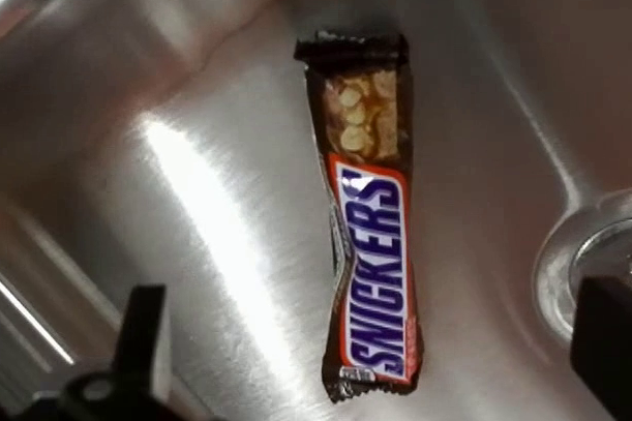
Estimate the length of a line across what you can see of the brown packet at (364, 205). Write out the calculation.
Physical span ≈ 12.2 cm
Opposite edges: (350, 34), (381, 390)
Span in pixels = √((381 - 350)² + (390 - 34)²) = 357 px
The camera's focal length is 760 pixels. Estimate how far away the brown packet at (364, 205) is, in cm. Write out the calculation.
Depth = focal length × physical span / span in pixels = 760 × 12.2 / 357 = 26.0 cm
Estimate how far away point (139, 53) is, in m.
0.249
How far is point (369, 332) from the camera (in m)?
0.256
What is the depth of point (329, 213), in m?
0.269
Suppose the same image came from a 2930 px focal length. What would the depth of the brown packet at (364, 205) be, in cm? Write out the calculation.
Depth = focal length × physical span / span in pixels = 2930 × 12.2 / 357 = 100.1 cm
